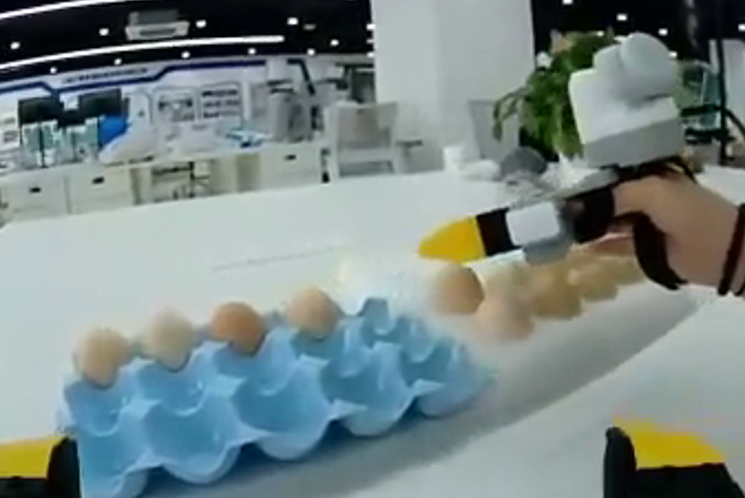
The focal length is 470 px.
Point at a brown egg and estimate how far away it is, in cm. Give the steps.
Position in the image: (237, 324)
Endpoints: (214, 312), (263, 339)
Apparent span = √((263 - 214)² + (339 - 312)²) = 56 px
Actual span ≈ 3.6 cm
Depth = focal length × actual span / apparent span = 470 × 3.6 / 56 = 30.2 cm
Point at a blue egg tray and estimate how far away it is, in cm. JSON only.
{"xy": [184, 423], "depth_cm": 22.1}
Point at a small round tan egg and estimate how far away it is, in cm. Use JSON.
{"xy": [458, 293], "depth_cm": 33.5}
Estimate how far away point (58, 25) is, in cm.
504.6
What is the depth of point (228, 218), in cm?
88.0
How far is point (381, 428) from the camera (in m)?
0.23
